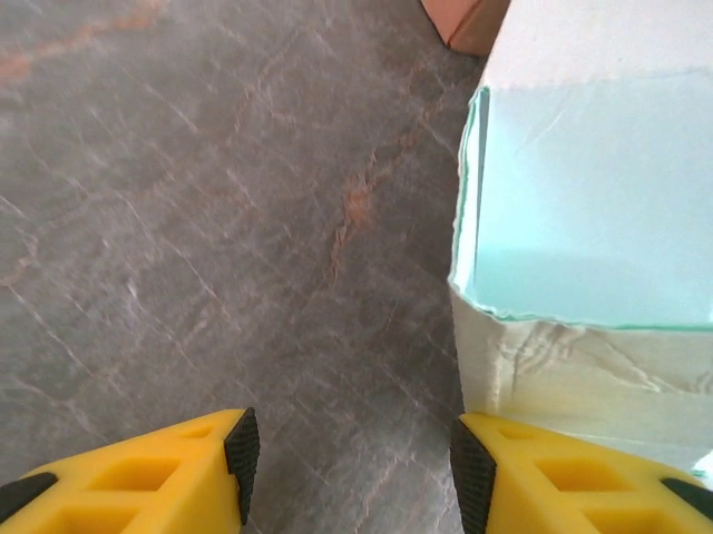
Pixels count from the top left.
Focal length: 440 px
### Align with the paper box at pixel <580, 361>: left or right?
right

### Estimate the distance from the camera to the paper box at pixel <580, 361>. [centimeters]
6.7

